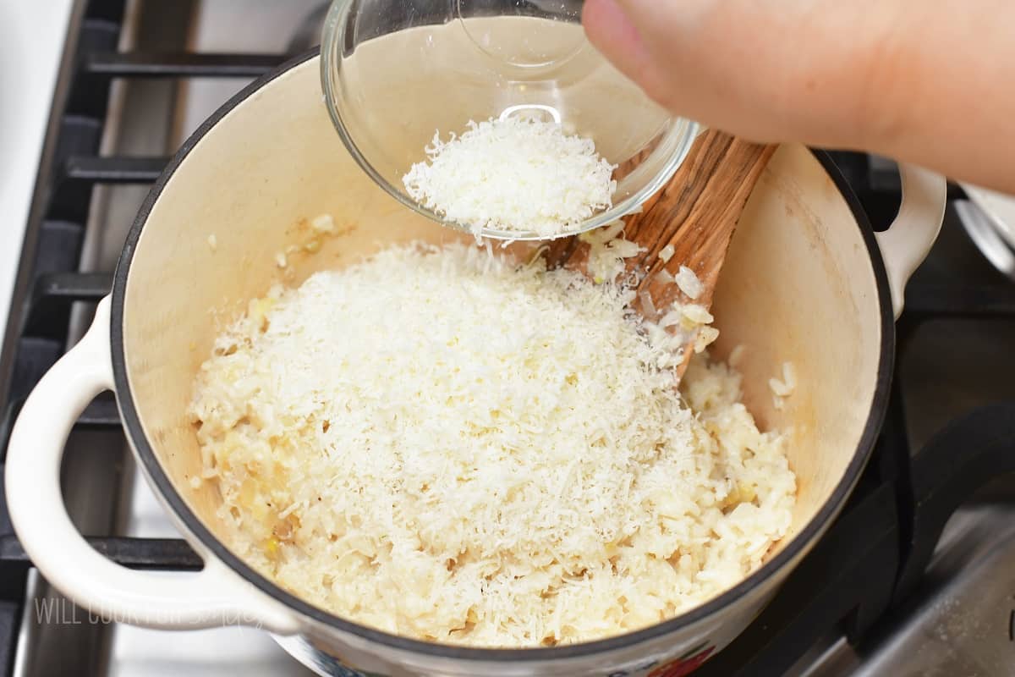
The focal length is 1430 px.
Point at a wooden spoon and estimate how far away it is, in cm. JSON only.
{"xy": [684, 225], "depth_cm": 47.5}
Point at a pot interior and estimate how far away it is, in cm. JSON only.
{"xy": [315, 173], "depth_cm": 50.0}
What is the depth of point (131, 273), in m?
0.425
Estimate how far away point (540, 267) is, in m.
0.498
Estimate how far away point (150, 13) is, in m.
0.599
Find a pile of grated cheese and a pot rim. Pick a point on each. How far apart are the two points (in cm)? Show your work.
Pile of grated cheese: pixel (483, 452), depth ≈ 45.2 cm
Pot rim: pixel (470, 651), depth ≈ 36.0 cm
Offset in the image plane ≈ 4.3 cm
Depth offset = 45.2 - 36.0 = 9.2 cm
Total distance = √(offset in the image plane² + depth offset²) = √(4.3² + 9.2²) = 10.2 cm
